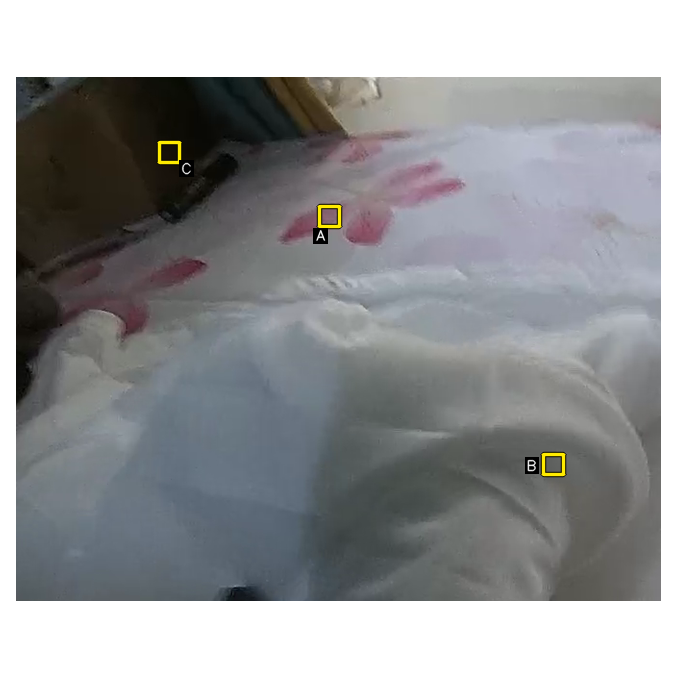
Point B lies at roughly 0.10 metres from the camera.
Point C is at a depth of 0.50 metres.
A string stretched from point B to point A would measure 0.27 metres.
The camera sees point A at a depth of 0.35 metres.
